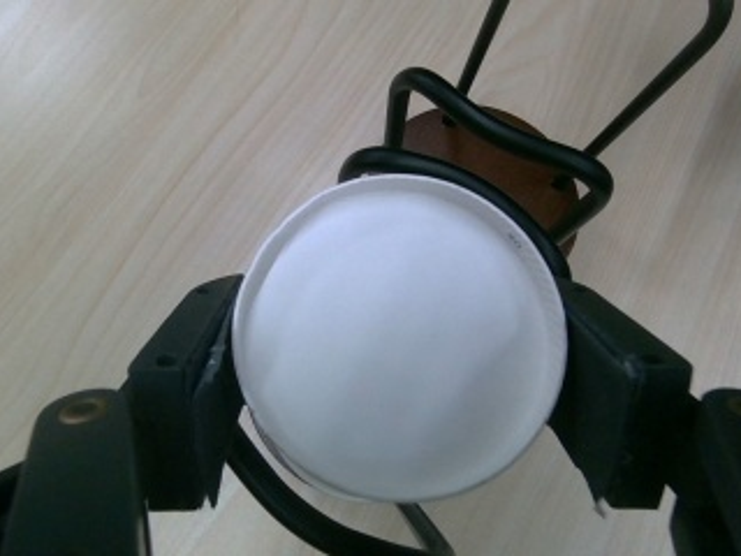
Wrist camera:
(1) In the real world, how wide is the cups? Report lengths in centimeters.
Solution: 5.3cm
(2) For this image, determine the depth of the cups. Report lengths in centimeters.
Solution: 8.0cm
